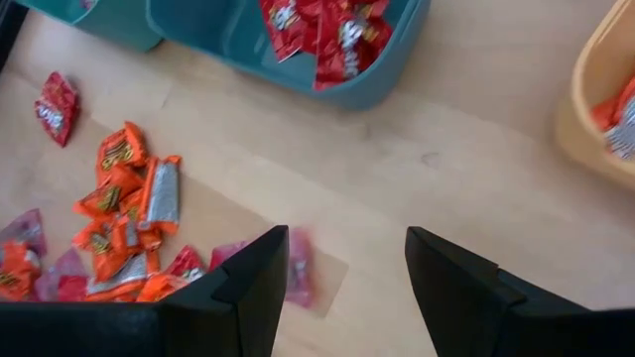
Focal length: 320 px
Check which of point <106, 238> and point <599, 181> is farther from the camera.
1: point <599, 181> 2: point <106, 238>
2
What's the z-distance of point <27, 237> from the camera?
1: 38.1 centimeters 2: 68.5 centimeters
1
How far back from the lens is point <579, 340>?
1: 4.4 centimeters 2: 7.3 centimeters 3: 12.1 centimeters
1
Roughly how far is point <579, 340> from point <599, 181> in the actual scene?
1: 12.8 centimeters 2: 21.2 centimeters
2
